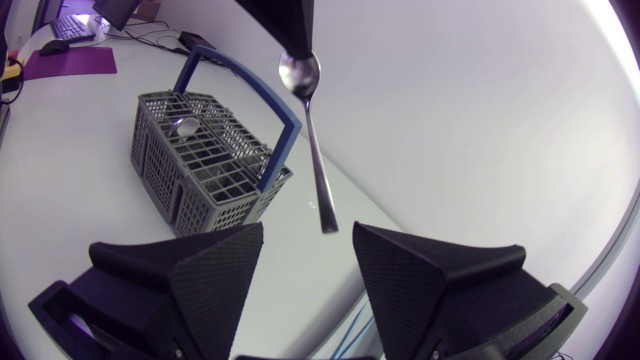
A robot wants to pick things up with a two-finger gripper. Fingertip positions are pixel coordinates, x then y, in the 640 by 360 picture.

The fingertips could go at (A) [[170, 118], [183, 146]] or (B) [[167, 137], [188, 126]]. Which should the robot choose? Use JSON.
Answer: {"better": "A", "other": "slips"}

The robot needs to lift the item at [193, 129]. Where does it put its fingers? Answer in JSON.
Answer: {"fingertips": [[171, 121], [186, 142]]}

